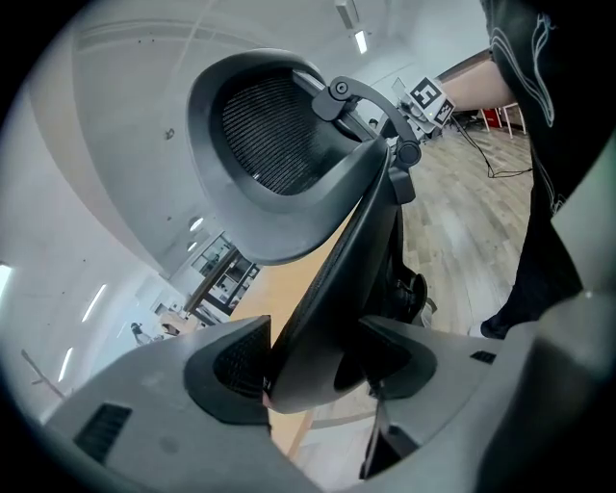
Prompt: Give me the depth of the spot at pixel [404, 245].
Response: About 1.32 m.

